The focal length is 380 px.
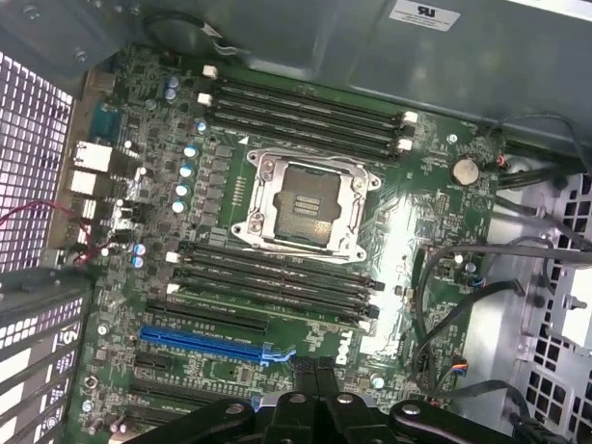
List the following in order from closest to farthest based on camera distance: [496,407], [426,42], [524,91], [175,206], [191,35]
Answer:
[426,42]
[524,91]
[191,35]
[175,206]
[496,407]

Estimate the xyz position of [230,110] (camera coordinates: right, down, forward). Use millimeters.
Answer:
(-48, -83, 283)

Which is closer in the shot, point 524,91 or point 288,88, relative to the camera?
point 524,91

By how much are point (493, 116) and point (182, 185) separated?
23.4cm

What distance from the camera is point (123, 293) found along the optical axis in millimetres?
280

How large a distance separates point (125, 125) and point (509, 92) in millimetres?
264

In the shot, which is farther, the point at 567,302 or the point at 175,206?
the point at 175,206

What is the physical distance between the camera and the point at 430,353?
28.4 cm

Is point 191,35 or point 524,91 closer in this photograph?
point 524,91

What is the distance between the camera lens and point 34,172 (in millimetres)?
218

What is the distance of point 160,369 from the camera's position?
273 millimetres

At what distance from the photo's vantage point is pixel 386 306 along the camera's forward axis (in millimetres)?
289

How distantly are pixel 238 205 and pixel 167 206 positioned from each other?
0.174 feet

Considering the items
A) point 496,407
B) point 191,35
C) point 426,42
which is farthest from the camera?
point 496,407

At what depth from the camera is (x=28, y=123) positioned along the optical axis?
0.206 metres

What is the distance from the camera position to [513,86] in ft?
0.744

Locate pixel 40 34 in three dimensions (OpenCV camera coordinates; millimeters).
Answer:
(-123, -91, 182)

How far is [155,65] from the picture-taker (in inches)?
11.16

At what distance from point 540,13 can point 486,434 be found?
0.166m

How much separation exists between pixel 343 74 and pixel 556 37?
0.424ft

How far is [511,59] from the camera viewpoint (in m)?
0.199

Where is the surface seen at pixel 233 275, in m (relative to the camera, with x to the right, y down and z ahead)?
(-0.046, 0.040, 0.283)

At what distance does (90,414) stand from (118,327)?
2.69 inches
